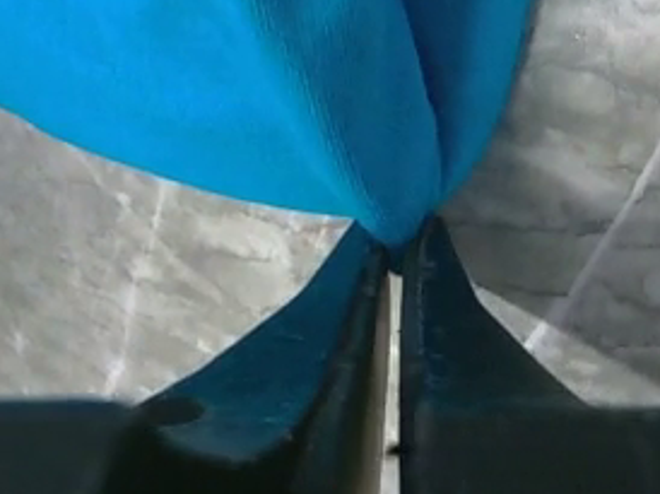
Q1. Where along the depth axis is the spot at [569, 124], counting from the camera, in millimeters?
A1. approximately 122 mm

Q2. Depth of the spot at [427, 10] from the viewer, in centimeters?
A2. approximately 11.8 cm

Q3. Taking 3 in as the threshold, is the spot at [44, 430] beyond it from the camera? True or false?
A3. false

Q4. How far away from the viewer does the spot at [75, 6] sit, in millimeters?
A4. approximately 155 mm

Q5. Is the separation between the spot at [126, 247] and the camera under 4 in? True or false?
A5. false

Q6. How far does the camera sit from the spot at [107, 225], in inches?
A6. approximately 8.6 in

